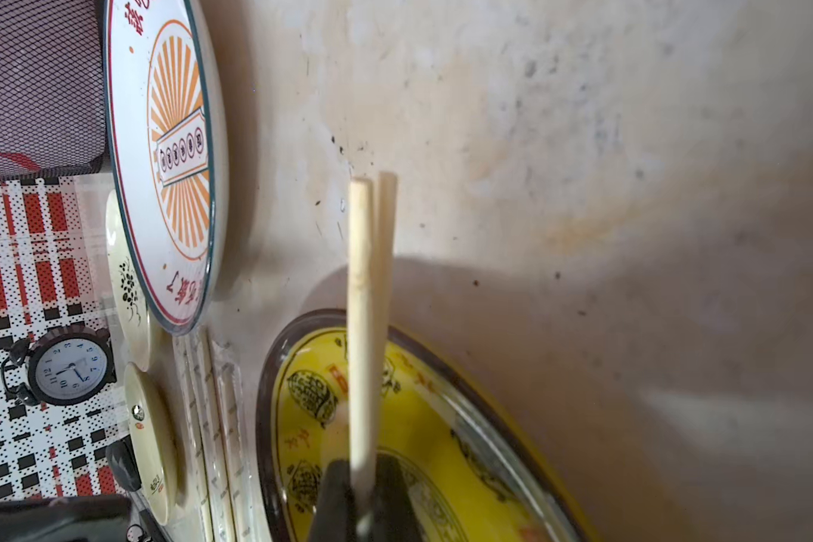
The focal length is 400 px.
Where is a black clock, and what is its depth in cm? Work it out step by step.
Location: (67, 362)
Edge pixels: (50, 329), (64, 405)
Size in the image = √((64 − 50)² + (405 − 329)²) = 77 px
Actual size ≈ 10.9 cm
Depth = focal length × actual size ÷ size in the image = 400 × 10.9 ÷ 77 = 56.6 cm
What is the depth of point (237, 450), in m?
0.250
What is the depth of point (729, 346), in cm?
6.7
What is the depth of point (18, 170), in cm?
34.5
